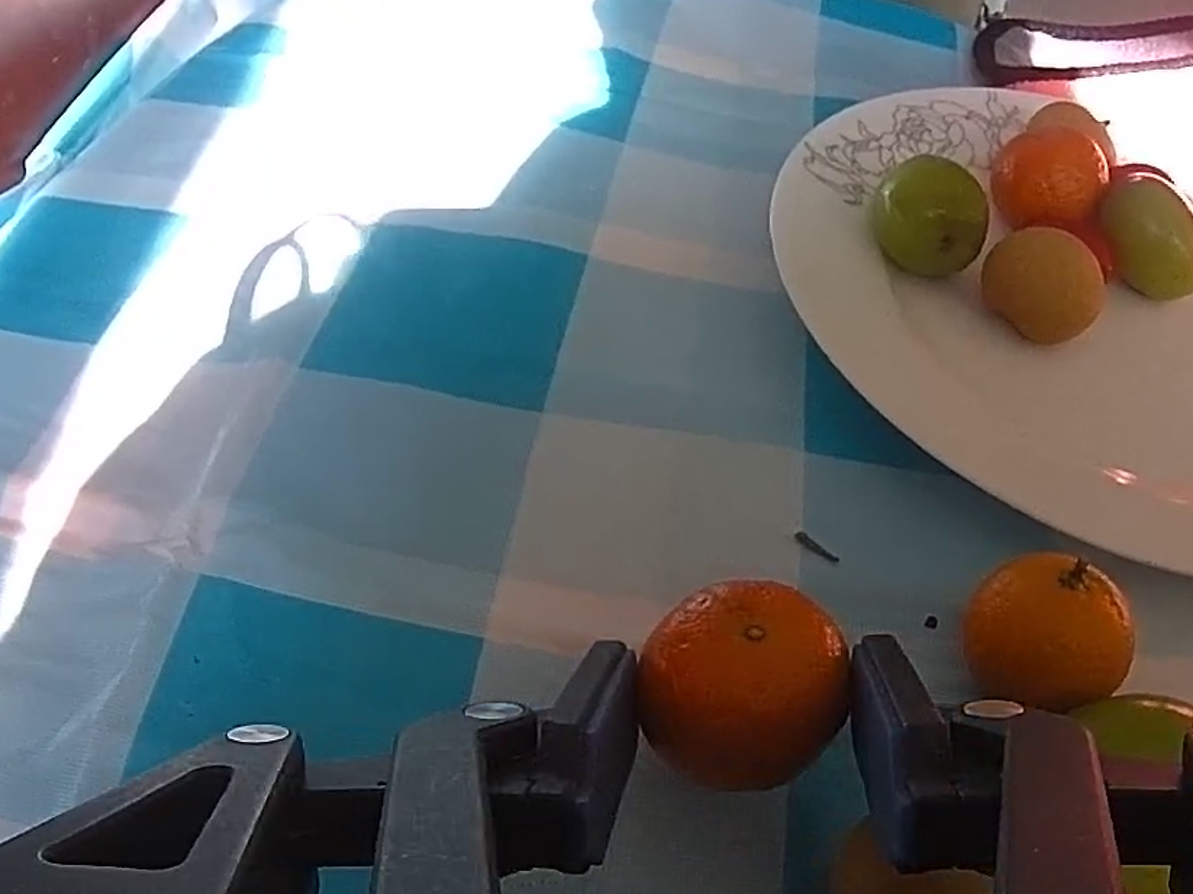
If a cloth were dragged sideways across the view toward the right, which would be the final one it met, the orange at (747, 668) or the green fruit at (932, 216)?

the green fruit

In standard image coordinates, where y grows downward, which of the green fruit at (932, 216) or the orange at (747, 668) has the larger y value?

the orange

If the lens is focused on the green fruit at (932, 216), should I tell the photographer to turn the focus nearer or farther to sharpen the orange at (747, 668)?

nearer

If every pixel's x is replaced by image width minus x, does the green fruit at (932, 216) then sit to the left or right of the orange at (747, 668)?

left

Moving straight at a fixed speed, which of the orange at (747, 668) or the green fruit at (932, 216) would take the camera fewer seconds to touch?

the orange

